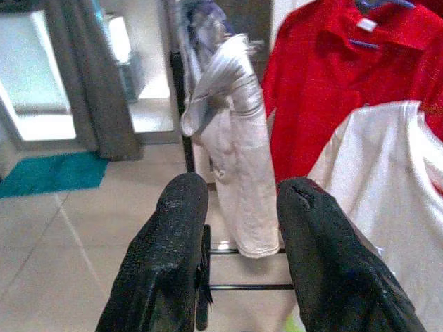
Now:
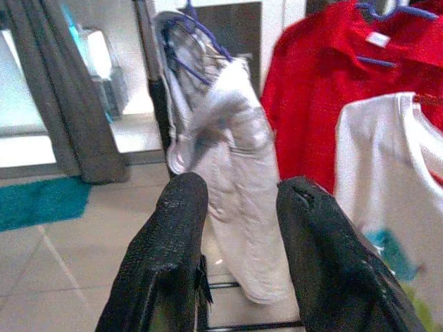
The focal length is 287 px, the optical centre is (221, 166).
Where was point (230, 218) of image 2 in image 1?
[229, 178]
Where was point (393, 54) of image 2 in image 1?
[378, 38]
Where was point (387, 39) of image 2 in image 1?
[374, 24]
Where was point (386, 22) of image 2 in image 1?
[374, 10]
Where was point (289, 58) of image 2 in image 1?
[290, 40]
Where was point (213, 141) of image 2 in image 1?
[218, 108]
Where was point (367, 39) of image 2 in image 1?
[358, 24]
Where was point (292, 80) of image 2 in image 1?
[292, 60]
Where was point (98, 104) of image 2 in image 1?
[118, 83]
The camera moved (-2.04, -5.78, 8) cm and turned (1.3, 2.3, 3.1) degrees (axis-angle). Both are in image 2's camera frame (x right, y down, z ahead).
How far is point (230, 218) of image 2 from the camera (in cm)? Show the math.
Match in image 1: (229, 178)
Lens distortion: small
Corrected for the turn = (229, 178) rotated by (-1.3, -2.3, -3.1) degrees = (218, 184)
Disparity in y = 184 - 218 = -34 px
Pixels from centre = 184 - 166 = 18 px
Depth = (focal length * move down - pixels from centre * move ahead) / disparity = (287 * (-5.78) - 18 * 8) / (-34) = (-1658.86 - 144) / (-34) = -1802.86 / (-34) = 53.0 cm
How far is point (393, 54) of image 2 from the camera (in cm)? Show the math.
Match in image 1: (378, 38)
Lens distortion: small
Corrected for the turn = (378, 38) rotated by (-1.3, -2.3, -3.1) degrees = (355, 40)
Disparity in x = 355 - 393 = -38 px
Pixels from centre = 355 - 221 = 134 px
Depth = (focal length * move right - pixels from centre * move ahead) / disparity = (287 * (-2.04) - 134 * 8) / (-38) = (-585.48 - 1072) / (-38) = -1657.48 / (-38) = 43.6 cm
